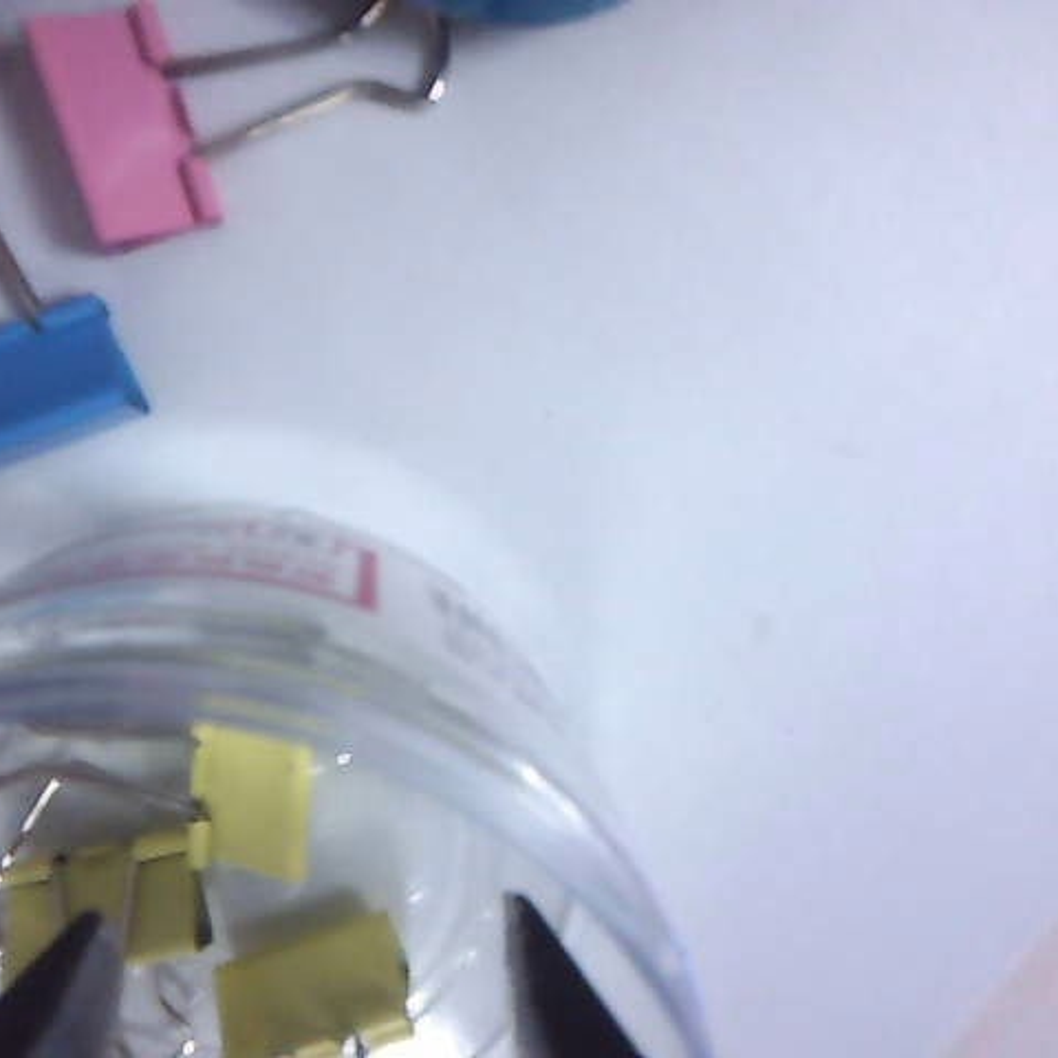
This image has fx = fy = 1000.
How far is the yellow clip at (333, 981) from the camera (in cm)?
13.4
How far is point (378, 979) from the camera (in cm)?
13.4
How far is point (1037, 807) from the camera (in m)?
0.142
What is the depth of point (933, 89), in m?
0.120
